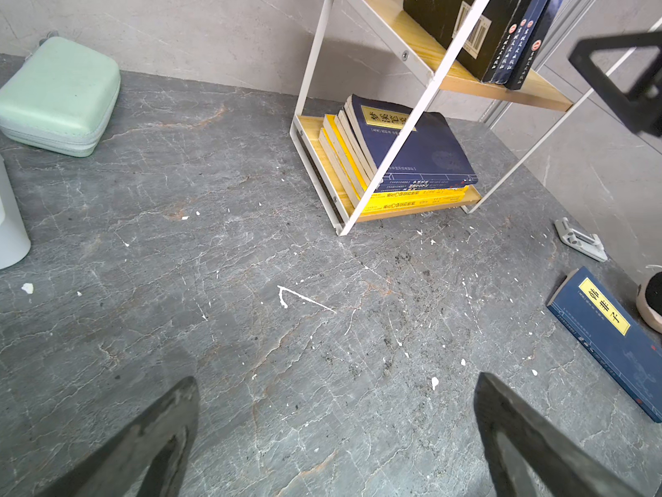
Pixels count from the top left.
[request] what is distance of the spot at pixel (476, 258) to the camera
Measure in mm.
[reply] 447 millimeters
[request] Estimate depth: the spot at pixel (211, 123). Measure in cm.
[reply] 41.1 centimeters
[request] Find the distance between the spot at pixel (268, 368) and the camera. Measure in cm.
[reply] 25.9 centimeters
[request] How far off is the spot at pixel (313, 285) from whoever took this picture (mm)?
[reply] 321 millimeters
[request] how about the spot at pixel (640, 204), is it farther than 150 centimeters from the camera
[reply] No
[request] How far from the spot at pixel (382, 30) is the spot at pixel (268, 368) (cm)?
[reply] 31.2 centimeters
